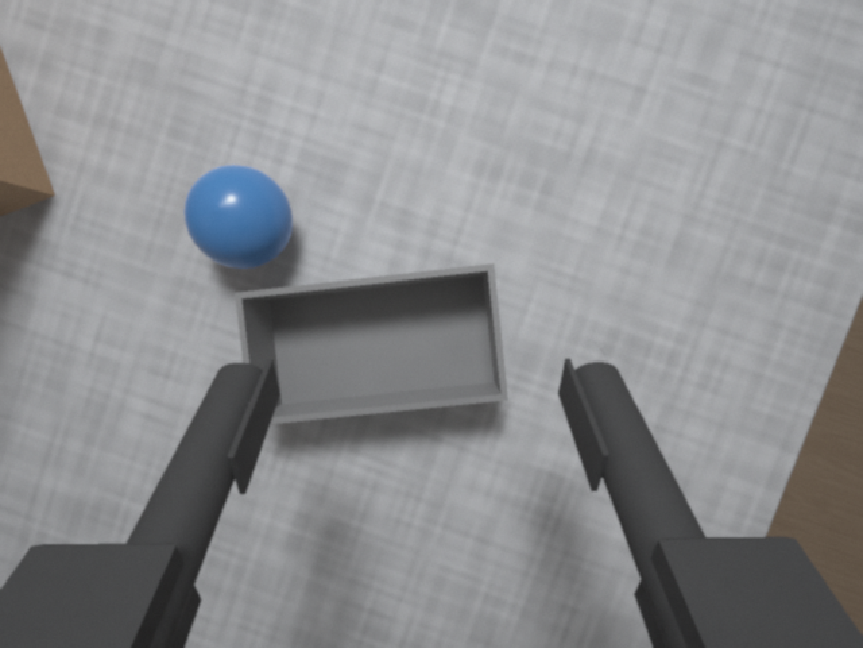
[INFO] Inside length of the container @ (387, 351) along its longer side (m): 0.10
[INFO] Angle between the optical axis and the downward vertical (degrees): 3
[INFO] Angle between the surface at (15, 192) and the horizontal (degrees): 89
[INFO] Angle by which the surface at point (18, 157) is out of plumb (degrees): 0
